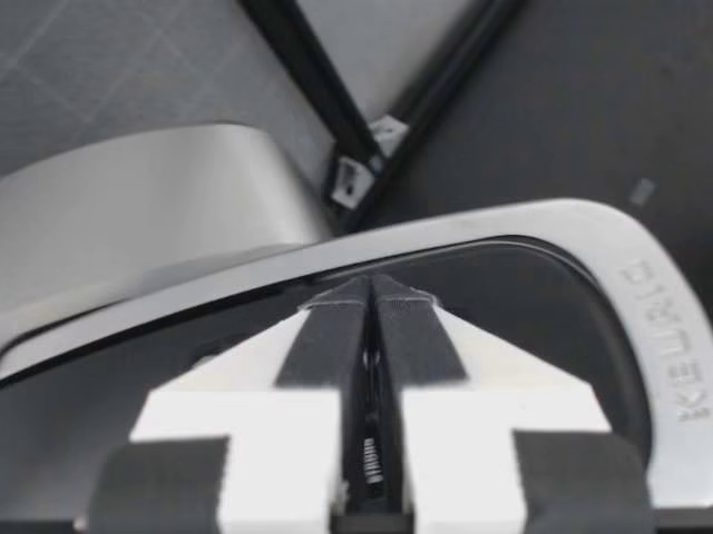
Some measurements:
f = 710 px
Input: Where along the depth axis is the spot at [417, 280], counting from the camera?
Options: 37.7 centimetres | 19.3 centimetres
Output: 19.3 centimetres
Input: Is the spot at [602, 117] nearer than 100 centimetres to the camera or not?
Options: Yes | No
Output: Yes
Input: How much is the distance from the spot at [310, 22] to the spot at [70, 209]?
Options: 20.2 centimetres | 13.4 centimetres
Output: 20.2 centimetres
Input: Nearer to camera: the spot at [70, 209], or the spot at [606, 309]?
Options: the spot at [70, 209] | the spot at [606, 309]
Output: the spot at [606, 309]
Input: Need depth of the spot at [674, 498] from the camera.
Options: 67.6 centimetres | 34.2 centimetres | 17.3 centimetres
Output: 17.3 centimetres
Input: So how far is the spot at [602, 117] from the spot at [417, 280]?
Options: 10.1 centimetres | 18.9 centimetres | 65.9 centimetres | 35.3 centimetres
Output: 35.3 centimetres
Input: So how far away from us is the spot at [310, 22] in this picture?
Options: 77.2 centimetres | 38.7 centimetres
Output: 38.7 centimetres
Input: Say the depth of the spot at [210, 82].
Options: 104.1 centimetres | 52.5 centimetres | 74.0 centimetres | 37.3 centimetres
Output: 37.3 centimetres
